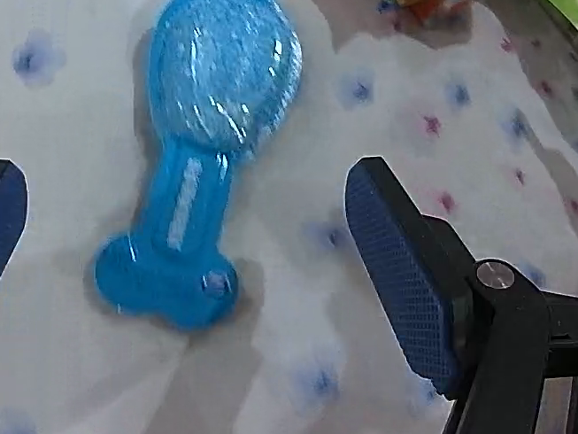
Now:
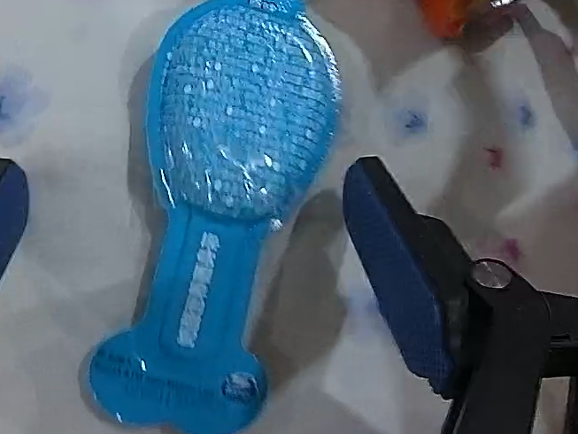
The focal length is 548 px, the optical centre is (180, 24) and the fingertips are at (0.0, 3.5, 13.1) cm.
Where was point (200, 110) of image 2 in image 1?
[190, 65]
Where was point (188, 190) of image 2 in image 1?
[179, 126]
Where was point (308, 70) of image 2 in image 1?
[275, 40]
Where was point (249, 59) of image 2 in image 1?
[229, 29]
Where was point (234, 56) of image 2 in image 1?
[218, 25]
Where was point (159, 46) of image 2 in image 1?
[159, 18]
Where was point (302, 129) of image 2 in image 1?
[269, 84]
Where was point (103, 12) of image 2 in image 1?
out of view
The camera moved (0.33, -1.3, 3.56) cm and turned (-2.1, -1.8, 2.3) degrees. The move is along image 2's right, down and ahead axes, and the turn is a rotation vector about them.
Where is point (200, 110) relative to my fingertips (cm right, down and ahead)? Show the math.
In image 1: (190, 65)
Lens distortion: small
Corrected for the turn = (190, 65) rotated by (2.1, 1.8, -2.3) degrees = (208, 44)
Disparity in y = 44 − 110 = -66 px
Pixels from centre = 44 − 24 = 20 px
Depth = (focal length × move down − pixels from centre × move ahead) ÷ disparity = (548 × (-1.3) − 20 × 3.56) ÷ (-66) = (-712.4 − 71.2) ÷ (-66) = -783.6 ÷ (-66) = 11.9 cm
Right of the camera = (x − centre x) × depth ÷ focal length = (200 − 180) × 11.9 ÷ 548 = 0.4 cm
Down from the camera = (y − centre y) × depth ÷ focal length = (110 − 24) × 11.9 ÷ 548 = 1.9 cm
Offset = (right, down, depth) − fingertips = (0.4, 1.9, 11.9) − (0.0, 3.5, 13.1) = (0.4, -1.6, -1.2) cm
Would closing now pinch that exact spot? no
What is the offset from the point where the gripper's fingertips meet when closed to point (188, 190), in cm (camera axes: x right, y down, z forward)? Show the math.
In image 1: (179, 126)
Lens distortion: small
Corrected for the turn = (179, 126) rotated by (2.1, 1.8, -2.3) degrees = (200, 105)
Disparity in y = 105 − 190 = -85 px
Pixels from centre = 105 − 24 = 81 px
Depth = (focal length × move down − pixels from centre × move ahead) ÷ disparity = (548 × (-1.3) − 81 × 3.56) ÷ (-85) = (-712.4 − 288.36) ÷ (-85) = -1000.76 ÷ (-85) = 11.8 cm
Right of the camera = (x − centre x) × depth ÷ focal length = (188 − 180) × 11.8 ÷ 548 = 0.2 cm
Down from the camera = (y − centre y) × depth ÷ focal length = (190 − 24) × 11.8 ÷ 548 = 3.6 cm
Offset = (right, down, depth) − fingertips = (0.2, 3.6, 11.8) − (0.0, 3.5, 13.1) = (0.2, 0.1, -1.3) cm
Would closing now pinch that exact spot? yes
